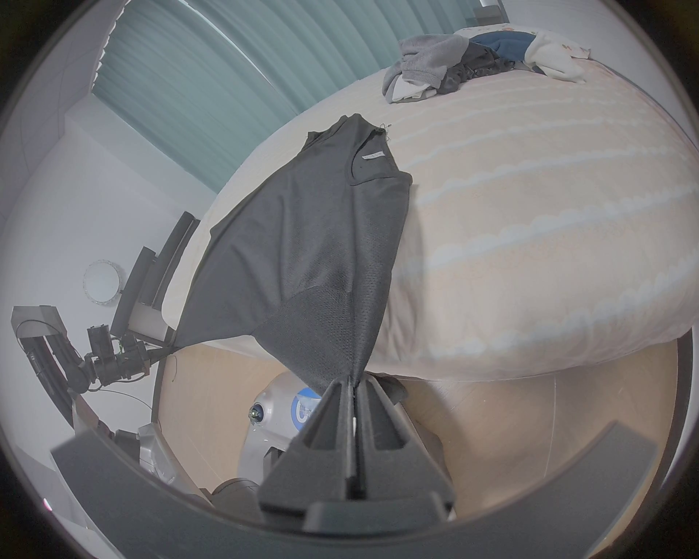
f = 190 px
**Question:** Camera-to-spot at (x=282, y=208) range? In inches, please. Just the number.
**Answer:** 11.1

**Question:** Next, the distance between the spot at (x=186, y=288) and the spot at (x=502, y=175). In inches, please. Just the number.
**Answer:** 31.7

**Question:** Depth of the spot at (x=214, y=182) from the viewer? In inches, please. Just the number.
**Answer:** 79.2

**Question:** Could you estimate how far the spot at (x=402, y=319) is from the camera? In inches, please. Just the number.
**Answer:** 5.5

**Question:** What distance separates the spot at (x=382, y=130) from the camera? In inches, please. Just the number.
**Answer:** 10.5

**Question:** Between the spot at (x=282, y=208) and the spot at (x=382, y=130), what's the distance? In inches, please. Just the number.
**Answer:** 8.5

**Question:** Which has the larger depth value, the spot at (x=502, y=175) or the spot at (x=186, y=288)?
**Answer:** spot at (x=186, y=288)

